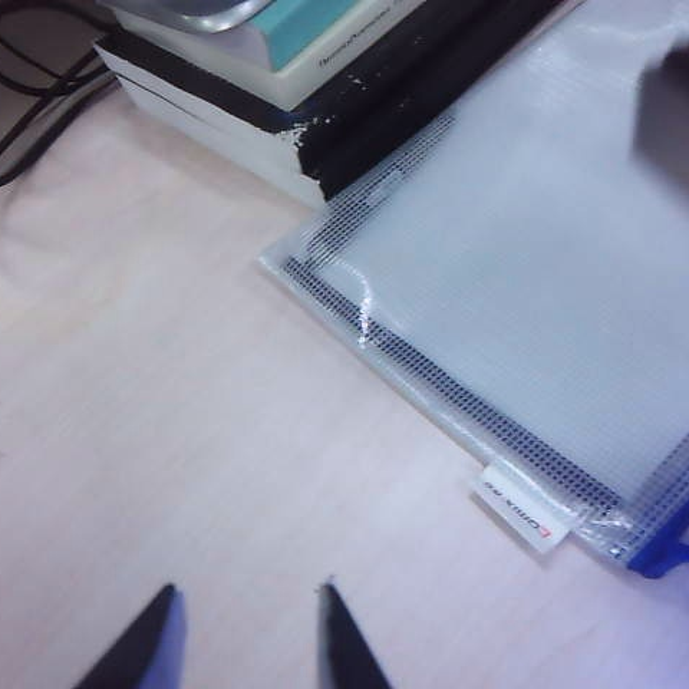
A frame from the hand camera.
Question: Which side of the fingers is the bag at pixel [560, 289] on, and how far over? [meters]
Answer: 0.127 meters right, approximately.

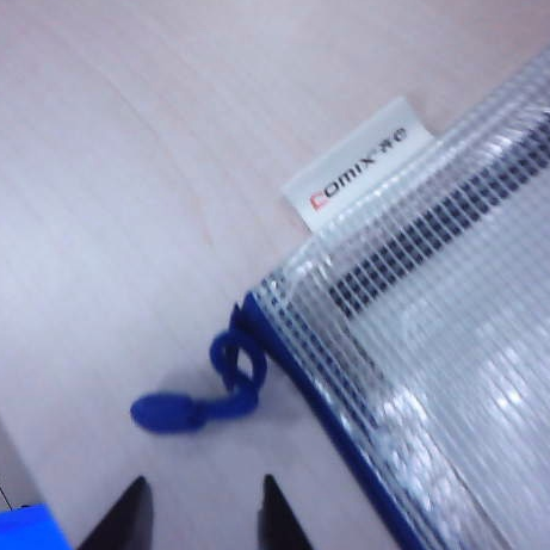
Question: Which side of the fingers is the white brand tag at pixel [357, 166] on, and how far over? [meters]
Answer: 0.035 meters right, approximately.

